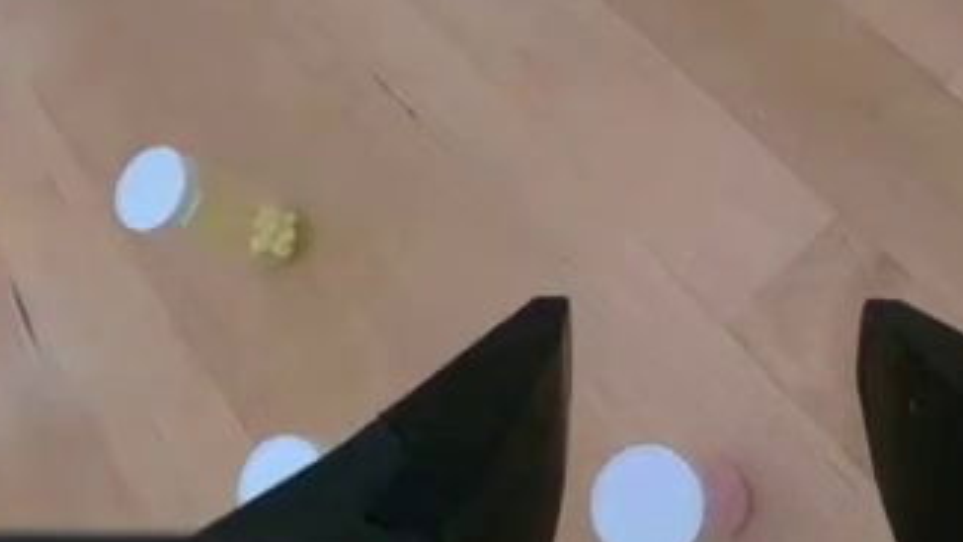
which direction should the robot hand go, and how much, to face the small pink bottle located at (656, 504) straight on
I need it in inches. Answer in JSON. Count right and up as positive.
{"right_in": -0.1, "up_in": -3.3}
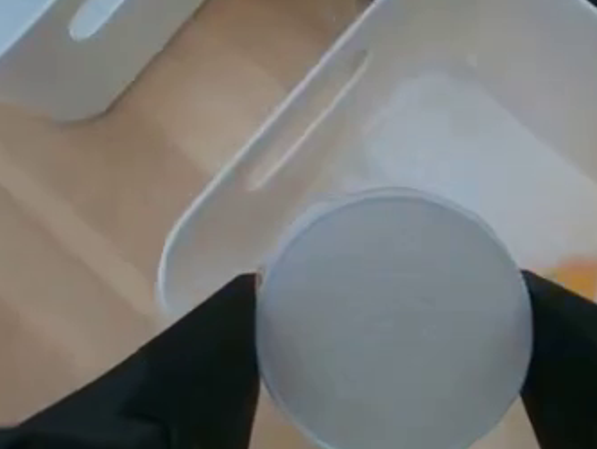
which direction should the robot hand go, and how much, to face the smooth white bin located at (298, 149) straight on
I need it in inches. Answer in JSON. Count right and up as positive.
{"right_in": -0.8, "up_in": 0.2}
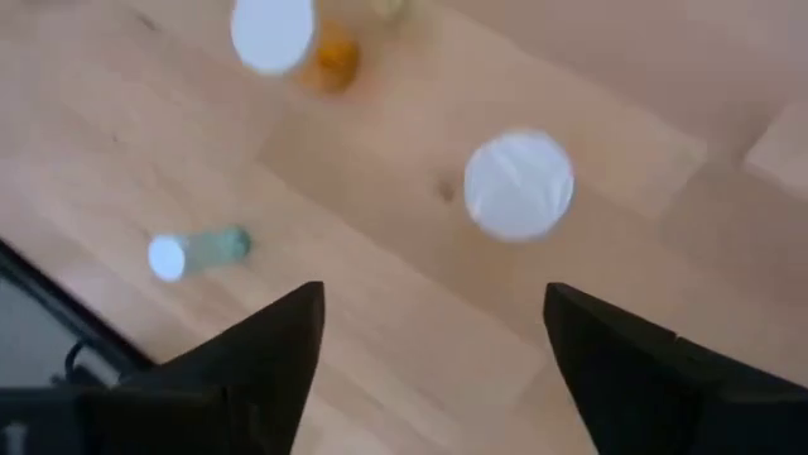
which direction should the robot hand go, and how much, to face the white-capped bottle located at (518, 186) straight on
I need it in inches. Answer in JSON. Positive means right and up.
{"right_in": 1.5, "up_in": 0.5}
